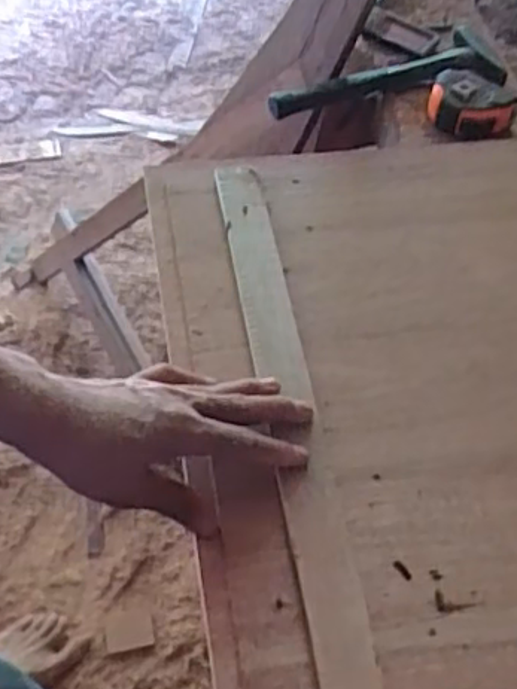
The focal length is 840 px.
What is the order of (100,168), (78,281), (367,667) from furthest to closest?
(100,168)
(78,281)
(367,667)

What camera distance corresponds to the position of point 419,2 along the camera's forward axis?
2.813ft

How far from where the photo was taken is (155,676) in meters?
1.214

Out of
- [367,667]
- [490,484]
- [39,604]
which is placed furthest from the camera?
[39,604]

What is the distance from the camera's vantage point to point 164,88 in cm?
173.1

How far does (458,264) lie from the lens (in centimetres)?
66.5

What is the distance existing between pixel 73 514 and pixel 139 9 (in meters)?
1.114

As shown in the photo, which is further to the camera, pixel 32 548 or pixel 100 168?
pixel 100 168

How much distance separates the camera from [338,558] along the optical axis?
1.726 feet

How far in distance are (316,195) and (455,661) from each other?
0.366m

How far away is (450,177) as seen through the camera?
70.5 centimetres

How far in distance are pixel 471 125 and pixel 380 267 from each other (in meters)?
0.208

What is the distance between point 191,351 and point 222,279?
6.6 cm

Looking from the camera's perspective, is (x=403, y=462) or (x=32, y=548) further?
(x=32, y=548)

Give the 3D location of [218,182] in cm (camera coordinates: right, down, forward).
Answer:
(-3.3, -13.4, 68.7)

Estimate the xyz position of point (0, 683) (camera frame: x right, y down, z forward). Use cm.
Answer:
(-22.4, 29.4, 75.3)

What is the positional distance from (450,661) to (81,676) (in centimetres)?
84.6

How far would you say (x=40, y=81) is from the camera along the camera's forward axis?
1748mm

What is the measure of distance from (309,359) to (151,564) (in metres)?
0.786

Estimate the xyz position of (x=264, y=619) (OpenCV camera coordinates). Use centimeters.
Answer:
(0.4, 16.2, 50.8)

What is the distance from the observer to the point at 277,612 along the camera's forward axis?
1.672ft

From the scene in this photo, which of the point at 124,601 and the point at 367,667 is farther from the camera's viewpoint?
the point at 124,601

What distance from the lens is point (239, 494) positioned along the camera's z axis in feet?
1.817
